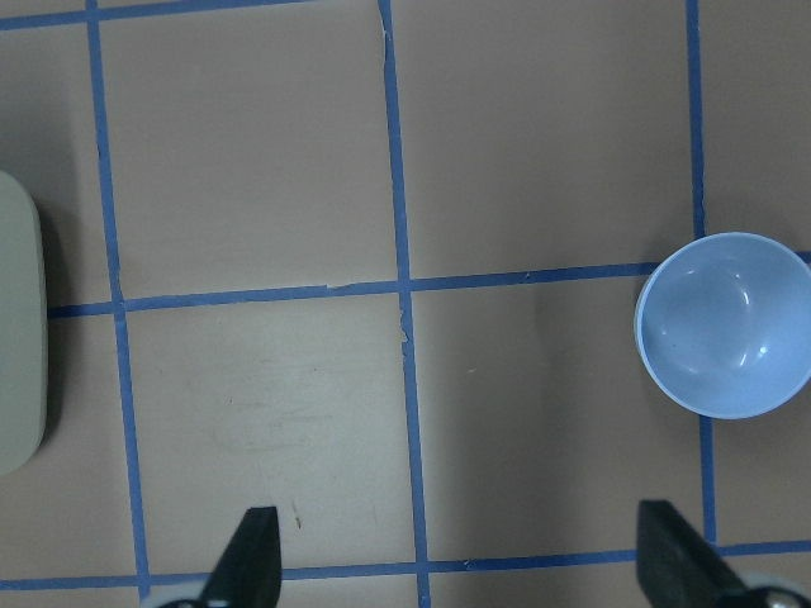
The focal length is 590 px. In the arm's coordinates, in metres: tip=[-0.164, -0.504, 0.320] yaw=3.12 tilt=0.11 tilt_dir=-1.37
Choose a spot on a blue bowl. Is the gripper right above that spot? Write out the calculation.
Blue bowl: pixel (722, 319)
Spot straight below the gripper: (437, 371)
Gap right in the image: about 0.228 m
Gap up in the image: about 0.038 m
Image right, in the arm's axes = (cos(yaw), sin(yaw)) = (cos(3.12), sin(3.12)) = (-1.000, 0.022)
Image up, in the arm's axes = (-sin(yaw), cos(yaw)) = (-0.022, -1.000)
Move = gap right * image right + gap up * image up = 0.228 * (-1.000, 0.022) + 0.038 * (-0.022, -1.000) = (-0.229, -0.033) m
New position = tip + move = (-0.164, -0.504) + (-0.229, -0.033) = (-0.393, -0.537) m
Distance to move = sqrt((-0.229)^2 + (-0.033)^2) = 0.231 m
Lined up (within 0.02 m)? 0.231 >= 0.02, so no
